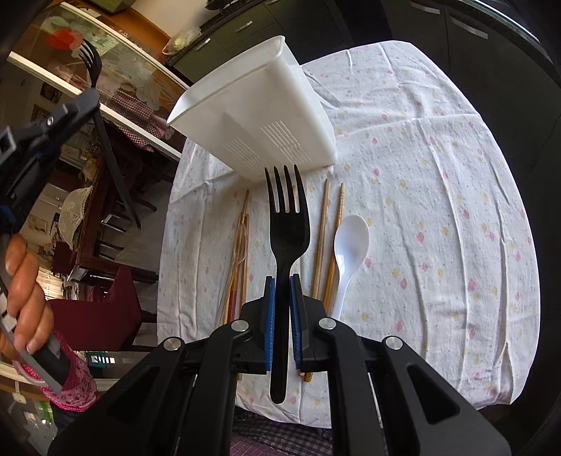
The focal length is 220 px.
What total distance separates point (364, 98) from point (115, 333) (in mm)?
1708

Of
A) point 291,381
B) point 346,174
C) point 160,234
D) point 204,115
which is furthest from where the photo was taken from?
point 160,234

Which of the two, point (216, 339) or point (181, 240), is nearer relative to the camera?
point (216, 339)

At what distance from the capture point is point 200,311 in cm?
30.4

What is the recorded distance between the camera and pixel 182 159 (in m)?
0.482

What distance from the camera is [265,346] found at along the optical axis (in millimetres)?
68

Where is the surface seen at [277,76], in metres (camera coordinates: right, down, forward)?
(-0.001, -0.122, 0.138)

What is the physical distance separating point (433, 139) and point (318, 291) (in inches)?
9.11

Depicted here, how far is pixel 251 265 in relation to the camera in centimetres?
27.9

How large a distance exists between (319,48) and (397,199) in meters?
1.900

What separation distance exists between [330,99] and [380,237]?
9.32 inches

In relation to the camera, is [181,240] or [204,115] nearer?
[204,115]

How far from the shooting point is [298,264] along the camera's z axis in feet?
0.809

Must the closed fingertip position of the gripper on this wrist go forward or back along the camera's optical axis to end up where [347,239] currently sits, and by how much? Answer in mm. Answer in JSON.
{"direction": "forward", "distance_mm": 93}

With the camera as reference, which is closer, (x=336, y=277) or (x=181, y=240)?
(x=336, y=277)

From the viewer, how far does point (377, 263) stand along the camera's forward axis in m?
0.202

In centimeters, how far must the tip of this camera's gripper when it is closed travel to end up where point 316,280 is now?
10.7

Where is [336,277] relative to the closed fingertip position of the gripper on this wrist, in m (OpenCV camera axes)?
(0.059, 0.011, 0.090)

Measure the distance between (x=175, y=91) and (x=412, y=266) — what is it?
1.808 metres

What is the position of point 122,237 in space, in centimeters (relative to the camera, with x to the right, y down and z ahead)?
(-218.5, 8.4, 245.1)

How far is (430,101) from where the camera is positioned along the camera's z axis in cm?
20.6

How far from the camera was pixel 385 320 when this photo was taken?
180 millimetres

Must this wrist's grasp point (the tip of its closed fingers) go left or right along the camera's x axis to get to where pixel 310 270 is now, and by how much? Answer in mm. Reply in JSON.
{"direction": "right", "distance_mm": 34}

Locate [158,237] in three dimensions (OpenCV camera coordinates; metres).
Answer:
(-1.145, 0.053, 1.831)

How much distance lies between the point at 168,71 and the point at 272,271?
184.7cm

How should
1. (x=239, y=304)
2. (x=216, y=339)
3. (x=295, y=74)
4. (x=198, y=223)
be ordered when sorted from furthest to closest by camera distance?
(x=198, y=223) → (x=239, y=304) → (x=295, y=74) → (x=216, y=339)

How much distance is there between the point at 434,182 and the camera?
18.8cm
